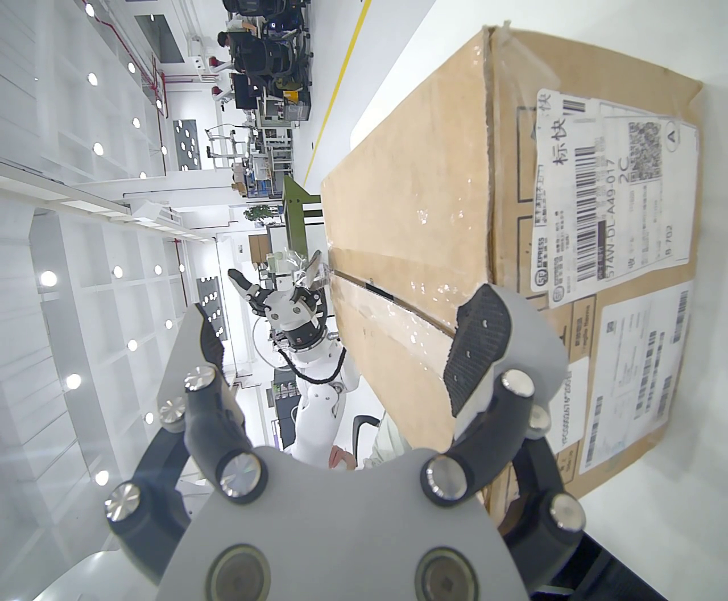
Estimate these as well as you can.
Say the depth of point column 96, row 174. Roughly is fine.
~14 feet.
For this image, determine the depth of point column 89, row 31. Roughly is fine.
~13 feet.
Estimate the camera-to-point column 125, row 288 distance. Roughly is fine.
~17 feet.
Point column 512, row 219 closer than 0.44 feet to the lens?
Yes.
